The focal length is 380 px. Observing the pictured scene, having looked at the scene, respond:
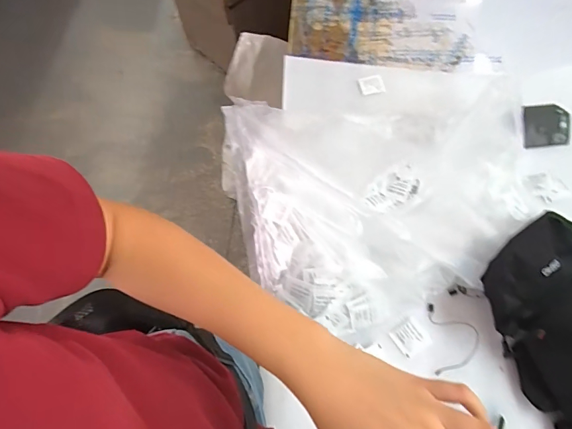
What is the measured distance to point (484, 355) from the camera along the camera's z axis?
1.647 ft

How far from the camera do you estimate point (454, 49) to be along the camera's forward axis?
74.3 cm

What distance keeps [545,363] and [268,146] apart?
17.67 inches

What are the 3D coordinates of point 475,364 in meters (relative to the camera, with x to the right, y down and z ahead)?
(0.248, 0.197, 0.499)

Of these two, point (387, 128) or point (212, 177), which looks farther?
point (212, 177)

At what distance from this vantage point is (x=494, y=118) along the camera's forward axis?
1.870ft

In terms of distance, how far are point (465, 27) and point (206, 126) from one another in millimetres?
1106

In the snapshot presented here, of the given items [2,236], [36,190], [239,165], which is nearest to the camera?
[2,236]

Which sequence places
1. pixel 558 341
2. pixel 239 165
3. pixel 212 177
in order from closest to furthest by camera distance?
pixel 558 341
pixel 239 165
pixel 212 177

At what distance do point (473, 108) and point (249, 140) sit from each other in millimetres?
346

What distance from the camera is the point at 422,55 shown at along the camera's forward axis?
2.424 feet

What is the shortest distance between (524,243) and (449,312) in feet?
0.432

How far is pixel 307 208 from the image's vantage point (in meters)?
0.490

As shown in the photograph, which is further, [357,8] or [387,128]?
[357,8]

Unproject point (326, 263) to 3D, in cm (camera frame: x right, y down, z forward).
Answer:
(5.2, 6.3, 48.7)

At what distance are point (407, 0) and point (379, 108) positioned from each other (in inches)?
13.24

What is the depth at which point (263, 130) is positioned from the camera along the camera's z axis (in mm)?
582

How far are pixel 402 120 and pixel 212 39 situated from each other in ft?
4.329

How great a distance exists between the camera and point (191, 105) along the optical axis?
171.9 centimetres

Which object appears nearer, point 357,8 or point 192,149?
point 357,8

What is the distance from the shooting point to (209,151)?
1.526 metres

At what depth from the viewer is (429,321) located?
0.519 m

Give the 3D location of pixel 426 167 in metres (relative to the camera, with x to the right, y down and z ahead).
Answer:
(0.208, -0.070, 0.564)
